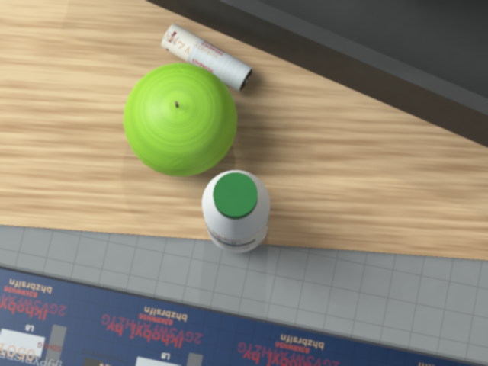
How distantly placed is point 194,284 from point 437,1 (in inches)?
11.36

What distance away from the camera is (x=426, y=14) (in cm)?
96.5

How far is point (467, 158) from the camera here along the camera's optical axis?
945mm

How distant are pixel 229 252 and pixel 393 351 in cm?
64.4

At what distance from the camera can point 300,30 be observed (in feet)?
2.91

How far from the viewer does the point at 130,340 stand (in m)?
1.53

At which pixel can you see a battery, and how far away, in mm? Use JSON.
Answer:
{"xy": [207, 56], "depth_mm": 941}

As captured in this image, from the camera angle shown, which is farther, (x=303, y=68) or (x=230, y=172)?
(x=303, y=68)

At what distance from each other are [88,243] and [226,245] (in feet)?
0.36

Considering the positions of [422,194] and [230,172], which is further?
[422,194]

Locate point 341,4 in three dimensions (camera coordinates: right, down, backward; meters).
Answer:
(0.076, -0.138, -0.967)

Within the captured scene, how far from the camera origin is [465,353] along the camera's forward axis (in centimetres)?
91.8

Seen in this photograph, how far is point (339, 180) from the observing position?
3.092 feet

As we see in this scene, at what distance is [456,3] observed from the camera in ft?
3.17

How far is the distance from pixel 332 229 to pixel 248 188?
12.7cm

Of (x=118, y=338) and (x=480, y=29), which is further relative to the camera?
(x=118, y=338)

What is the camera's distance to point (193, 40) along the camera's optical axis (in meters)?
0.94

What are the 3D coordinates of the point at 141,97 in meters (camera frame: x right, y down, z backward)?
(-0.073, -0.061, -0.886)
